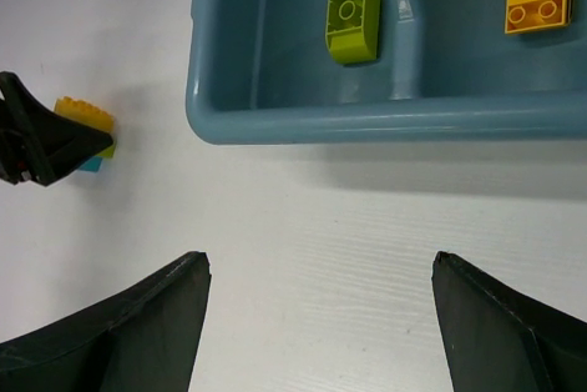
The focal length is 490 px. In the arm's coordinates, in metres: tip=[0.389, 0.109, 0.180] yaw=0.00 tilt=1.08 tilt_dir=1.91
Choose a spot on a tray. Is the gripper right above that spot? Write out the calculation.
Tray: pixel (423, 121)
Spot straight below the gripper: (481, 257)
Offset right in the picture ≈ 0.002 m
Offset up in the picture ≈ 0.063 m
Picture right, in the arm's axes = (cos(yaw), sin(yaw)) = (cos(0.00), sin(0.00)) = (1.000, 0.000)
Picture up, in the arm's axes = (-sin(yaw), cos(yaw)) = (0.000, 1.000)
Move = offset right * picture right + offset up * picture up = 0.002 * (1.000, 0.000) + 0.063 * (0.000, 1.000) = (0.002, 0.063) m
New position = tip + move = (0.389, 0.109) + (0.002, 0.063) = (0.391, 0.172) m
Length of the move = sqrt(0.002^2 + 0.063^2) = 0.063 m
Lined up (within 0.02 m)? 0.063 >= 0.02, so no
